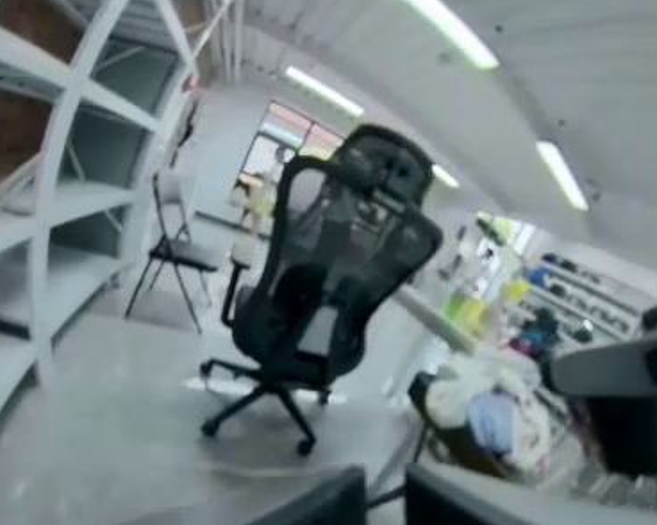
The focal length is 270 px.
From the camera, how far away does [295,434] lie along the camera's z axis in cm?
99.4

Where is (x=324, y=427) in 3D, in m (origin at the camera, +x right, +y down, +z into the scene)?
(-0.044, 0.751, 1.091)

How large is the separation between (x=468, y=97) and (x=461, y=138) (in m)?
0.930

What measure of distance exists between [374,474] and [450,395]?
783 millimetres

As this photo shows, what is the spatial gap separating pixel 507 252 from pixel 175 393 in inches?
57.02

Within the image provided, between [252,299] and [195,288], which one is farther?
[195,288]

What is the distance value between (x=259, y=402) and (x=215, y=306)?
0.957 meters

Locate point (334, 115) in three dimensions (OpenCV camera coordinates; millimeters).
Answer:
(49, -2791, 5067)

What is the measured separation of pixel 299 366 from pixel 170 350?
0.807 m

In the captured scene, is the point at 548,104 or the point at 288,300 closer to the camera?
the point at 288,300

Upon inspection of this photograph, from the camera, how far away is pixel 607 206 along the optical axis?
2305 mm

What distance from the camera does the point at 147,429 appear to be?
762 millimetres

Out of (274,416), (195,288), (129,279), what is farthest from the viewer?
(195,288)

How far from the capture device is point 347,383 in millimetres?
1551

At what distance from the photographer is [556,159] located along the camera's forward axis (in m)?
2.063

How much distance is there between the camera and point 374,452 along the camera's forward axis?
1022mm

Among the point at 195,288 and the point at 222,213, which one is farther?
the point at 222,213

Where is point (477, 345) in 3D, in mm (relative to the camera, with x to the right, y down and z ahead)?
(403, 213, 631)

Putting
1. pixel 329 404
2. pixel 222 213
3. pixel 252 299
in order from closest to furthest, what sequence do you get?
pixel 252 299 → pixel 329 404 → pixel 222 213

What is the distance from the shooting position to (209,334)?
4.959ft

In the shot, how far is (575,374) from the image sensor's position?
9.6 cm

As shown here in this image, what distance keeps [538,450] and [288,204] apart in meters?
0.767

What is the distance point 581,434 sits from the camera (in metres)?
0.112
